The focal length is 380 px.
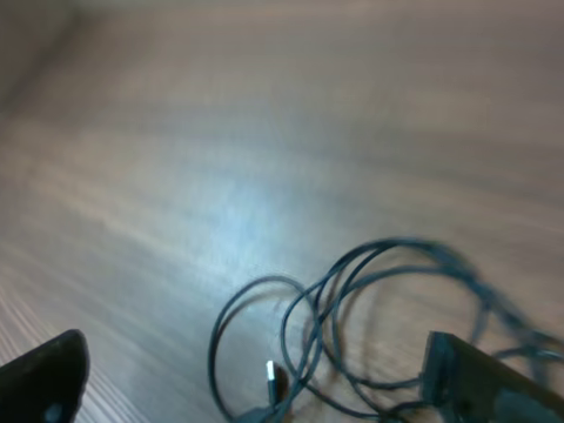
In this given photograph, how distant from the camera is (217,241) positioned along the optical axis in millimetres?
366

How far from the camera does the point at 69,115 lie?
583mm

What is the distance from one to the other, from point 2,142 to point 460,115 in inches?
27.51

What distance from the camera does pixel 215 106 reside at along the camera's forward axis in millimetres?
464

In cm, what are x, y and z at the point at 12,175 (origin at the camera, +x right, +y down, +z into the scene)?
(-41.7, -5.5, 56.3)

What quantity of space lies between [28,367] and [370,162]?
315 millimetres

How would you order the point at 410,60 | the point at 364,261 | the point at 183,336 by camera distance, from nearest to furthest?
the point at 364,261 < the point at 183,336 < the point at 410,60

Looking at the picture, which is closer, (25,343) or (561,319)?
(561,319)

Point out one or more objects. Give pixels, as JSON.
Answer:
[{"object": "cables", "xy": [361, 311]}]

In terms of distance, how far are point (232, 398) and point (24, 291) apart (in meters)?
0.304

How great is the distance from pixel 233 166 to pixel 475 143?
228 millimetres

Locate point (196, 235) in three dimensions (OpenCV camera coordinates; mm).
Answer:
(-86, 24, 378)

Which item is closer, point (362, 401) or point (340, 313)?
point (362, 401)

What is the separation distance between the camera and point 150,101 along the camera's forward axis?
52.0 centimetres

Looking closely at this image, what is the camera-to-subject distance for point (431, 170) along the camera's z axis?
323 mm

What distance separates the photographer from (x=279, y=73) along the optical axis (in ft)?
1.477

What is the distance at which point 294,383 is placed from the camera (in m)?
0.279

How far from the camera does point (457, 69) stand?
0.362m
